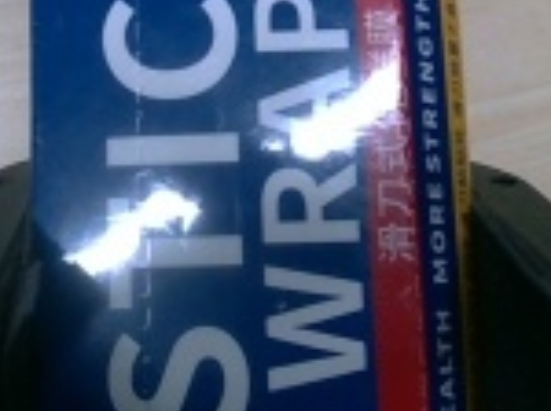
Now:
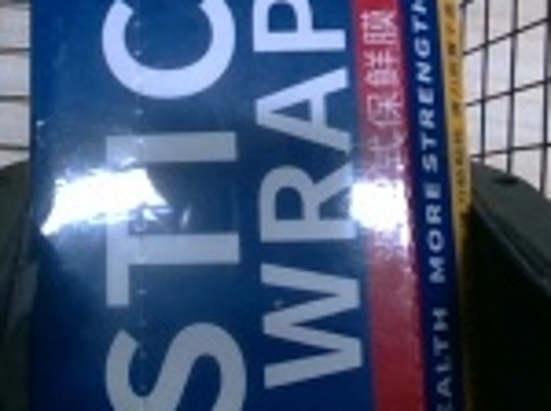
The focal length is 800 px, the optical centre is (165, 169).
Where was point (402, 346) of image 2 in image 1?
moved
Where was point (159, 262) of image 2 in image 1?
moved
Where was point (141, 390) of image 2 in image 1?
moved
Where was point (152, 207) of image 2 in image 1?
moved
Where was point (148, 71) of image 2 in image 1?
moved
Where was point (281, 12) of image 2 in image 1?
moved
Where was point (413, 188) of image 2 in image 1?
moved
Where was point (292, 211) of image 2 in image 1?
moved
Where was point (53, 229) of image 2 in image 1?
moved
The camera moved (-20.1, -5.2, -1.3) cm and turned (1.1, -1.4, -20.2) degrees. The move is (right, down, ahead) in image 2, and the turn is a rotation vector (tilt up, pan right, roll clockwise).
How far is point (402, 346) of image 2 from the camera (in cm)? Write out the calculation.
Same point in image 1: it moved, so can't triangulate
Depth ~ 7.1 cm
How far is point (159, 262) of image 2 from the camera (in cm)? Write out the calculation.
Same point in image 1: it moved, so can't triangulate
Depth ~ 7.2 cm
